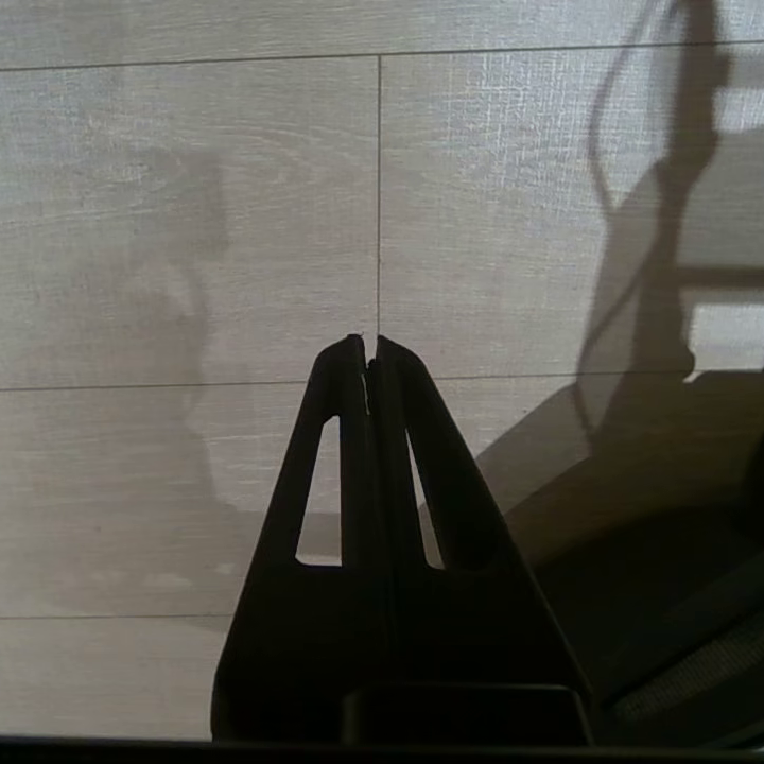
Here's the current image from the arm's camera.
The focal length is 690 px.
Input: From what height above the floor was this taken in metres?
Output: 0.424 m
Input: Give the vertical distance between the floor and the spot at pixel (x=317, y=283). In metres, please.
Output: 0.000 m
